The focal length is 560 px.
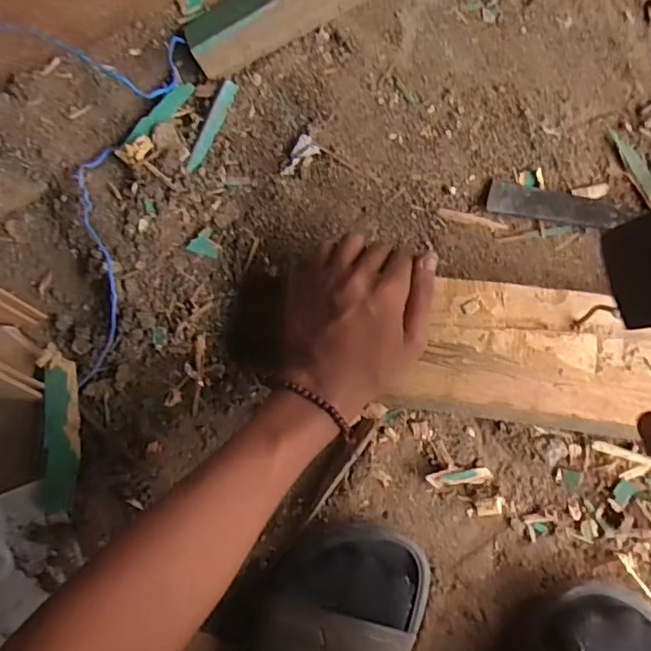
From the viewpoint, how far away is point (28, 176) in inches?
17.75

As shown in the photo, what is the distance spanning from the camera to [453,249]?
0.436 meters

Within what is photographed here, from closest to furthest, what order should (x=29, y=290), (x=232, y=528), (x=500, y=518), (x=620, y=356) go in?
(x=232, y=528) < (x=620, y=356) < (x=500, y=518) < (x=29, y=290)

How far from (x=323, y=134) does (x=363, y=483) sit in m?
0.277

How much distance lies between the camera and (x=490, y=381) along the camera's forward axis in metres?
0.391

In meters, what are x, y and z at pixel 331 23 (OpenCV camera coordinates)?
(0.005, -0.240, 0.446)

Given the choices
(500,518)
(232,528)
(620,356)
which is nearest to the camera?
(232,528)

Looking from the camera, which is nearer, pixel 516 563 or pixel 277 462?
pixel 277 462

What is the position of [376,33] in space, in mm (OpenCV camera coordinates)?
(41, -233, 446)

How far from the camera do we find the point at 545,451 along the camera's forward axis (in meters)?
0.417

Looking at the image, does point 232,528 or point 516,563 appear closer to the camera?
point 232,528

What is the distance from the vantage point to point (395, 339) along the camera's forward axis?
358 mm

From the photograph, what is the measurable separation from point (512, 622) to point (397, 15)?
0.476 m

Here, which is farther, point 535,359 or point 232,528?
point 535,359

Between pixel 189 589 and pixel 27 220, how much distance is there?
336 mm

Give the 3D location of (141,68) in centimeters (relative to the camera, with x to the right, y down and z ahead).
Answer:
(-15.3, -21.3, 46.5)

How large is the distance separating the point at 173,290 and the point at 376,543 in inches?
9.64

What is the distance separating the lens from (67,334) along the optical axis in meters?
0.461

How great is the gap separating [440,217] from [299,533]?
0.270m

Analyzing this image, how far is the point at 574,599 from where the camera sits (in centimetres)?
38.7

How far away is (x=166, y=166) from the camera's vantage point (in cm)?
43.9

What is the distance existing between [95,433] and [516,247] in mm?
360

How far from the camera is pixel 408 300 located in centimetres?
36.4
